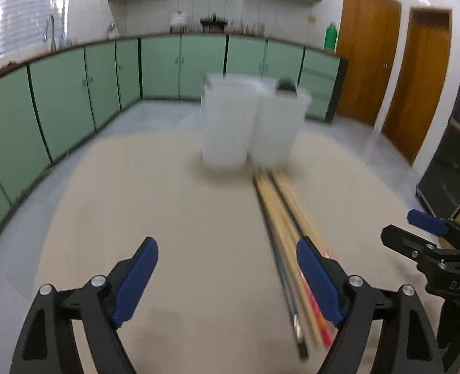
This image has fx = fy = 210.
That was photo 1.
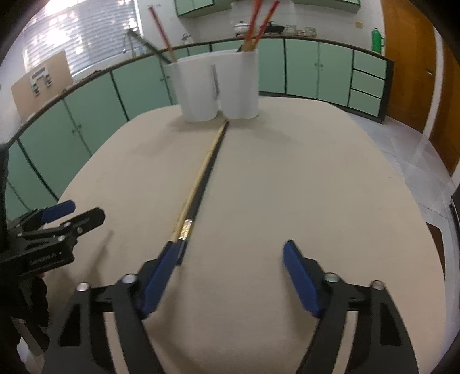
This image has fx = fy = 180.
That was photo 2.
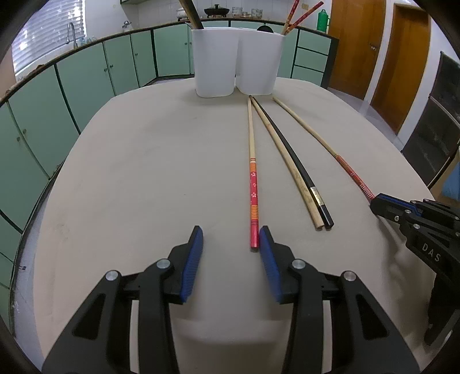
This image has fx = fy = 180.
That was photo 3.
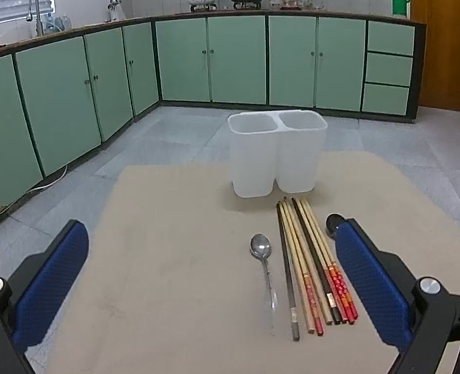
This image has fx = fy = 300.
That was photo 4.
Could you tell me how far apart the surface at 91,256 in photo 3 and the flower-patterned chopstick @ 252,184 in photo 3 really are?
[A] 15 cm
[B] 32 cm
A
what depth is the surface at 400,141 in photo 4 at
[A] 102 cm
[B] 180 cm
B
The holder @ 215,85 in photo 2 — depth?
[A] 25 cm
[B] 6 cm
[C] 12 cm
A
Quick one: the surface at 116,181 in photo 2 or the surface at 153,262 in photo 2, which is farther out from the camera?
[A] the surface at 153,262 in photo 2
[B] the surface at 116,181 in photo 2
B
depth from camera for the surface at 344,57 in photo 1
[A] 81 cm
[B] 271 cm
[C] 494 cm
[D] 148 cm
D
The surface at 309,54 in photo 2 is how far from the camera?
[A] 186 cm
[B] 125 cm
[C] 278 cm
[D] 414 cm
B
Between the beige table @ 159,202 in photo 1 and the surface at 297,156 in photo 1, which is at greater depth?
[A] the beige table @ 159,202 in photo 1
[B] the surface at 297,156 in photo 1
B
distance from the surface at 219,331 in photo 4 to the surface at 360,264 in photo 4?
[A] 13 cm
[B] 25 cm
B
